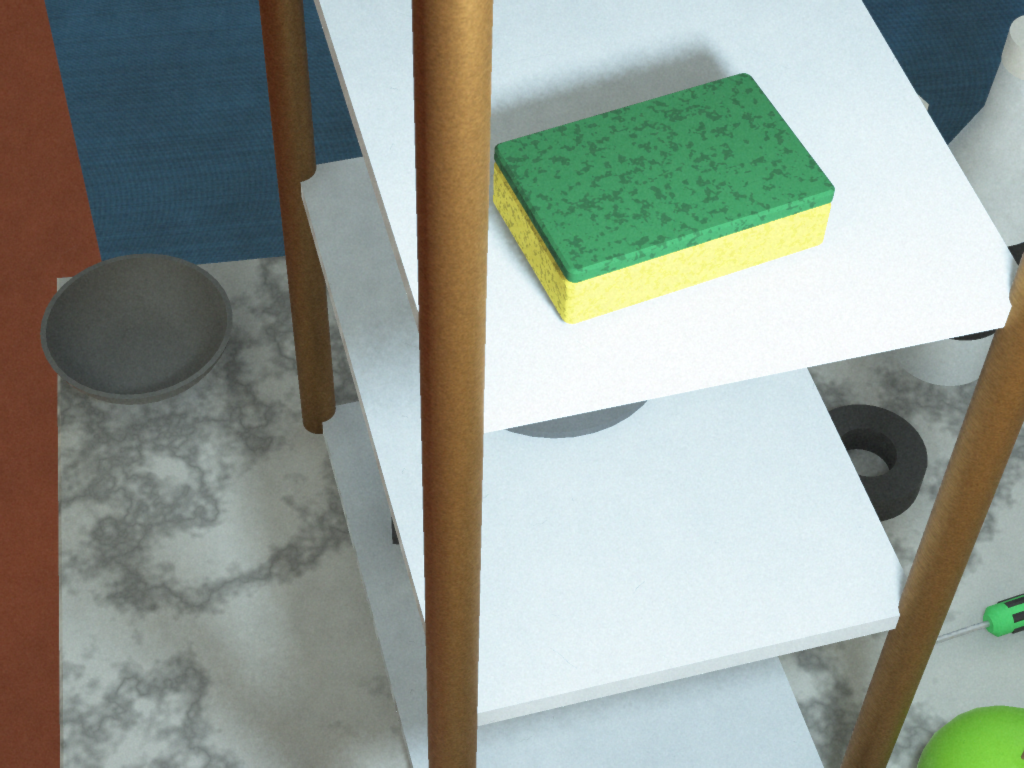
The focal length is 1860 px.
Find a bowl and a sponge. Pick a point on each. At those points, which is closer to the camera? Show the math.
Bowl: at (136, 328), depth ≈ 105.0 cm
Sponge: at (660, 196), depth ≈ 56.9 cm
Compare the depths: 56.9 < 105.0
Closer to the camera: sponge
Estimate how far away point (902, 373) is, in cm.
104.9
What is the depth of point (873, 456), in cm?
101.3
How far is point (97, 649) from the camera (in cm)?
92.6
